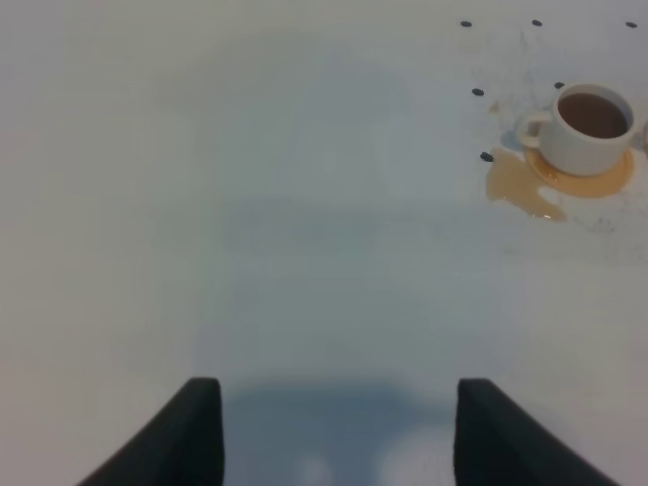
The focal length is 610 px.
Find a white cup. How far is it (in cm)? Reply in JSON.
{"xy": [579, 154], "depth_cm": 37.5}
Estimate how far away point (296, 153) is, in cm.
40.5
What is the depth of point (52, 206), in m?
0.378
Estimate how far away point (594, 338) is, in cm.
32.5
